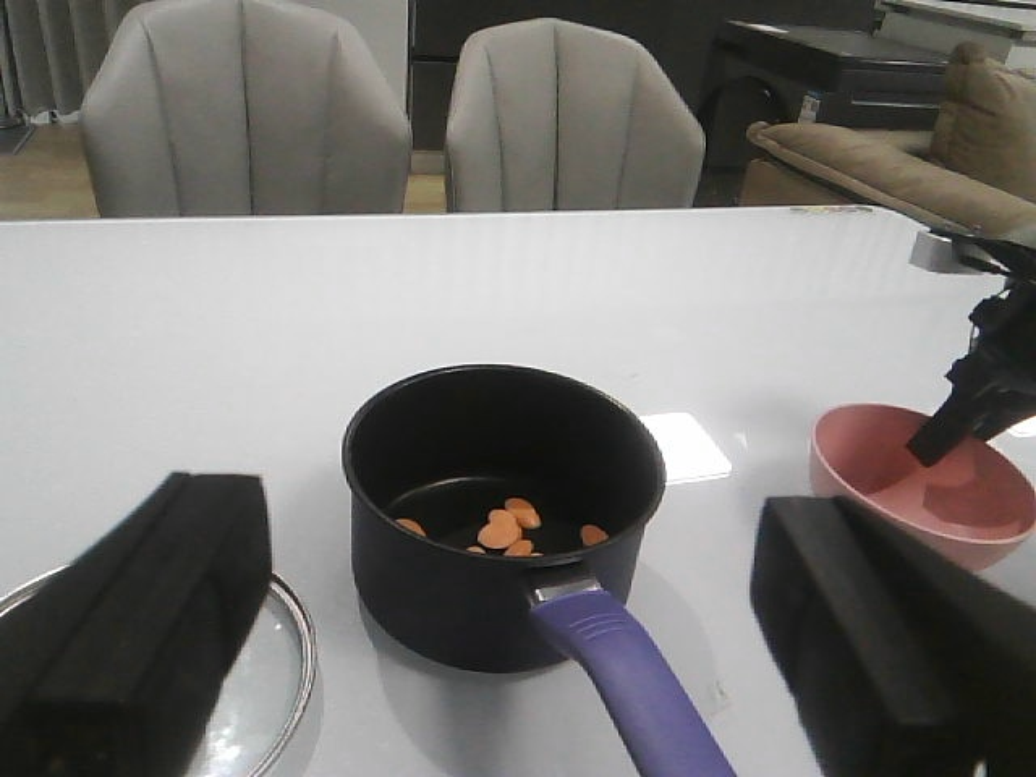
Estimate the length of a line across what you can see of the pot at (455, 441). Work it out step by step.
True size ≈ 13.7 cm
Edges: (375, 618), (636, 560)
Size in the image = sqrt((636 - 375)^2 + (618 - 560)^2) = 267 px
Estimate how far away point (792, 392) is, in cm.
67.3
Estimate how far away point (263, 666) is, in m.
0.394
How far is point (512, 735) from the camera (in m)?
0.374
